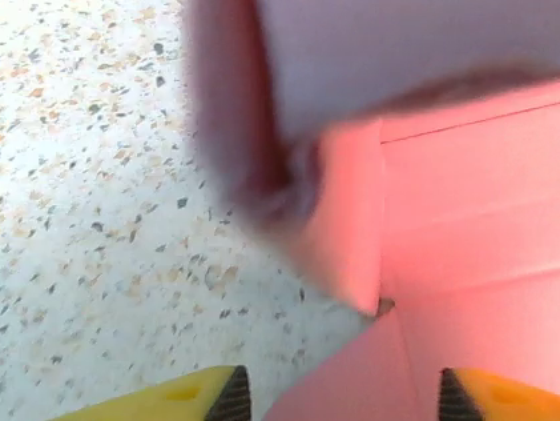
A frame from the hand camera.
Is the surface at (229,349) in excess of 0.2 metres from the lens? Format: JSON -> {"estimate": false}
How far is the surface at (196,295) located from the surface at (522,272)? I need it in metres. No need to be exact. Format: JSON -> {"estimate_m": 0.08}
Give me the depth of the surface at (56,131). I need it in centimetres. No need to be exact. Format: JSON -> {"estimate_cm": 16}
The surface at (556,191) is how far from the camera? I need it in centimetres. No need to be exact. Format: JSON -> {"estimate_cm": 12}
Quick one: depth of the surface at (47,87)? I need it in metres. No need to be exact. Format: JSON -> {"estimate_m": 0.17}
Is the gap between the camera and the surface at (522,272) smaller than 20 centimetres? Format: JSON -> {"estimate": true}
